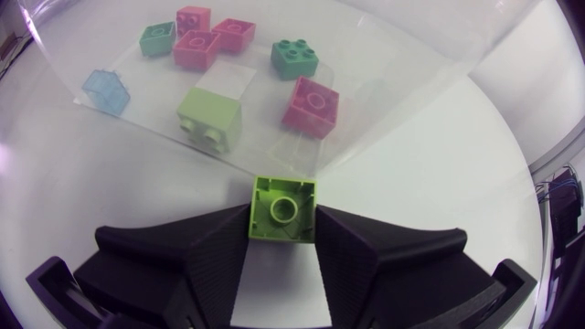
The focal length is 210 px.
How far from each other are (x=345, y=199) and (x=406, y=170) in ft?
0.222

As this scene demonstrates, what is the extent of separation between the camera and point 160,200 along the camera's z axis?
10.7 centimetres

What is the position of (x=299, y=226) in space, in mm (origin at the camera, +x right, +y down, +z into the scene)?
(8, 36, 100)

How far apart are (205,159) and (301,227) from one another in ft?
0.236

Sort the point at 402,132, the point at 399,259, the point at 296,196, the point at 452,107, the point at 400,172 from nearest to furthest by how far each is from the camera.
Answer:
the point at 399,259 < the point at 296,196 < the point at 400,172 < the point at 402,132 < the point at 452,107

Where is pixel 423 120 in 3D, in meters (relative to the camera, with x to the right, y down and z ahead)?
(0.154, -0.037, 0.190)

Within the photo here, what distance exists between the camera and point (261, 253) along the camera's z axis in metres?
0.106

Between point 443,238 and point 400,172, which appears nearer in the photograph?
point 443,238

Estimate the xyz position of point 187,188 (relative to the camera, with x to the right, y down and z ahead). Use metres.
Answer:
(-0.058, 0.021, 0.114)

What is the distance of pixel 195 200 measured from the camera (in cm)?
11.2

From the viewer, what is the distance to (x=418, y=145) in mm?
169

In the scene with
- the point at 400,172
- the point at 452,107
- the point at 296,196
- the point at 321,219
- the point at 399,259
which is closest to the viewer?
the point at 399,259

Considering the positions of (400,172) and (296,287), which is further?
(400,172)

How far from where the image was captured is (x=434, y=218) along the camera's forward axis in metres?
0.136

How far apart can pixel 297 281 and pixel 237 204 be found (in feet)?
0.187

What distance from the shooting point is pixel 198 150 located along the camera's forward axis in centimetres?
12.7

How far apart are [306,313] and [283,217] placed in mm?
61

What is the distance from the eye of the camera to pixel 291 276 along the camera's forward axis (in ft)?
0.335

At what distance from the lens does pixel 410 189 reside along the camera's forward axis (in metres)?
0.144

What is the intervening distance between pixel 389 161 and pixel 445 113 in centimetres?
15.6

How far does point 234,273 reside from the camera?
2.74 inches

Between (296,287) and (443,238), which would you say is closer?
(443,238)

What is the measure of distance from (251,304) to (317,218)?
6.2cm
